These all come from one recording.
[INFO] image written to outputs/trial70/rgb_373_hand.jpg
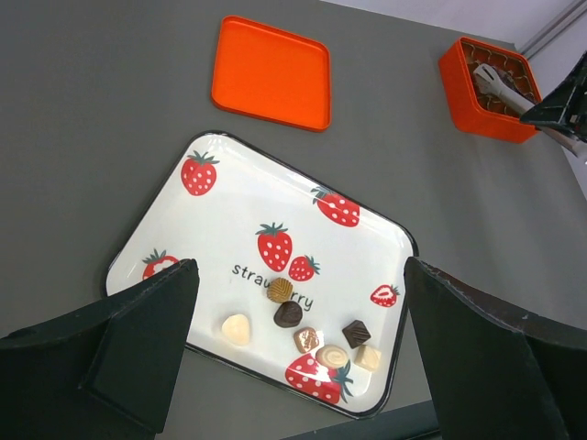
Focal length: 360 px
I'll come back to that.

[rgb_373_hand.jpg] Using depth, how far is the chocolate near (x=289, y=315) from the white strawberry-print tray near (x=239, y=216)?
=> 138 millimeters.
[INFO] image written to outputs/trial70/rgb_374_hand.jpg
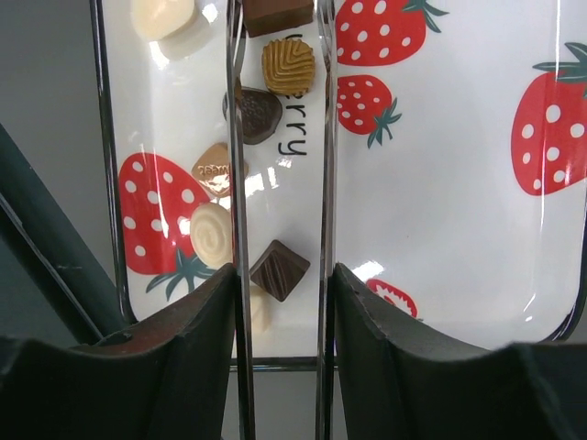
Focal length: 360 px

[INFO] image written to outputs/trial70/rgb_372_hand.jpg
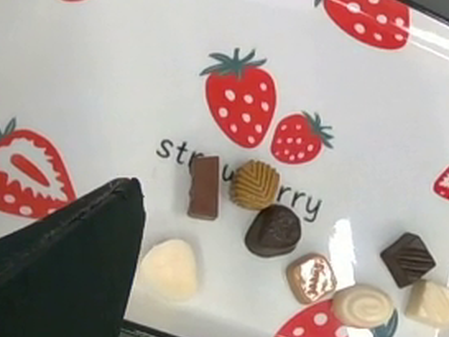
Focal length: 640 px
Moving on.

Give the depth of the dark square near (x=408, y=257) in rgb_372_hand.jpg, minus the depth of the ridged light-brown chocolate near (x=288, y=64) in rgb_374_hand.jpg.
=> 221 millimeters.
